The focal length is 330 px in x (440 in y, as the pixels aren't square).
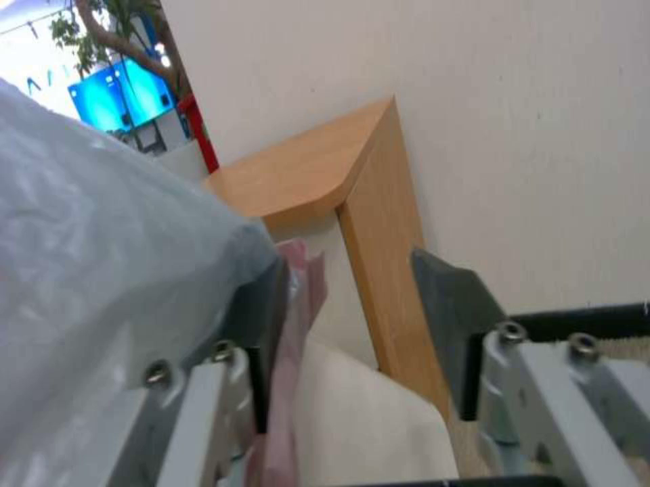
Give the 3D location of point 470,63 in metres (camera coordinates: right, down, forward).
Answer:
(0.242, -0.228, 0.552)

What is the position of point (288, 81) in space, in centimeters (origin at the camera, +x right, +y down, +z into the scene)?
(-7.2, -24.0, 65.0)

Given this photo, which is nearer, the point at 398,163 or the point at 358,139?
the point at 358,139

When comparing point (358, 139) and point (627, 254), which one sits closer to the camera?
point (358, 139)

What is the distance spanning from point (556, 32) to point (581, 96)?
8.8 cm

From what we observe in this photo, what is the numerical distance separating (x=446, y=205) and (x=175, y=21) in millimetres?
617

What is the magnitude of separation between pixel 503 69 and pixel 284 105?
397mm

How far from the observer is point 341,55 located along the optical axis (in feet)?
1.983

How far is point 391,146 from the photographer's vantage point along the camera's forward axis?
19.67 inches

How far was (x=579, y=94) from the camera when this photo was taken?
1.724 ft

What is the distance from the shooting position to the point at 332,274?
334mm

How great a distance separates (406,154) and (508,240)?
0.246m

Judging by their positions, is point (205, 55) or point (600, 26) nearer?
point (600, 26)

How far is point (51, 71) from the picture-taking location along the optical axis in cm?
474.7

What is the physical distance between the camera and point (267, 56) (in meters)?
0.644

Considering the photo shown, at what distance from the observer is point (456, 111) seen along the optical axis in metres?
0.584

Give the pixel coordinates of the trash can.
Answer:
(365,420)

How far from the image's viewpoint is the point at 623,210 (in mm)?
567
